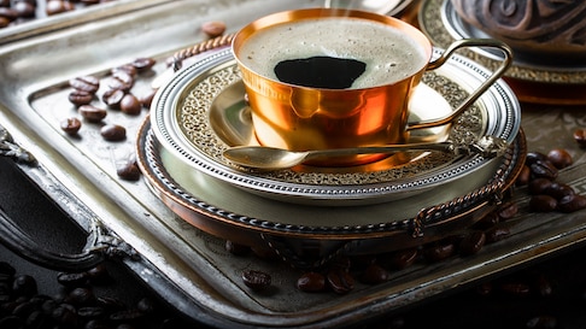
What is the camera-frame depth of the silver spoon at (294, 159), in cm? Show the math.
Edges: (228, 159), (505, 149)
Actual span across the line of sight ≈ 11.9 cm
Apparent span = √((505 - 228)² + (159 - 149)²) = 277 px
Focal length ≈ 2010 px
Distance from the camera = focal length · actual span / apparent span = 2010 · 11.9 / 277 = 86.4 cm
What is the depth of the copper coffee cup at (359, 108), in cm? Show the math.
Edges: (241, 77), (512, 57)
Actual span across the line of sight ≈ 11.7 cm
Apparent span = √((512 - 241)² + (77 - 57)²) = 272 px
Distance from the camera = focal length · actual span / apparent span = 2010 · 11.7 / 272 = 86.5 cm
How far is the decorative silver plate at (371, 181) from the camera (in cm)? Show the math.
Edges: (150, 121), (518, 133)
Actual span across the line of sight ≈ 16.1 cm
Apparent span = √((518 - 150)² + (133 - 121)²) = 368 px
Distance from the camera = focal length · actual span / apparent span = 2010 · 16.1 / 368 = 87.9 cm
